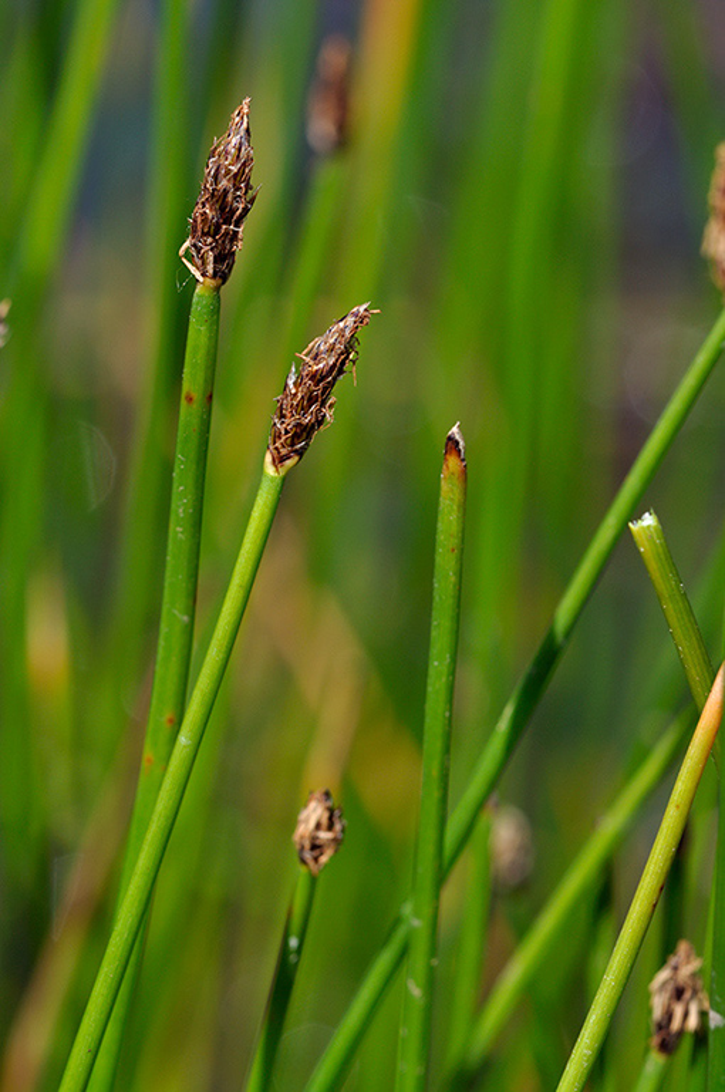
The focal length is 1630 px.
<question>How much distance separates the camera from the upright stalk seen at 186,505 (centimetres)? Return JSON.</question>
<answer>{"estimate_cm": 13.3}</answer>
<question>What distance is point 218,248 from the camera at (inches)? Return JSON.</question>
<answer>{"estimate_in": 5.0}</answer>
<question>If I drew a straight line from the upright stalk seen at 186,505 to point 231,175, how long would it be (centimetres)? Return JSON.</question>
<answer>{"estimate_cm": 2.6}</answer>
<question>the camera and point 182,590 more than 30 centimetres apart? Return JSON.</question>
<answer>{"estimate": false}</answer>
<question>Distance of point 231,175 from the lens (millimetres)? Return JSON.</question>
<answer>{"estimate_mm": 128}</answer>
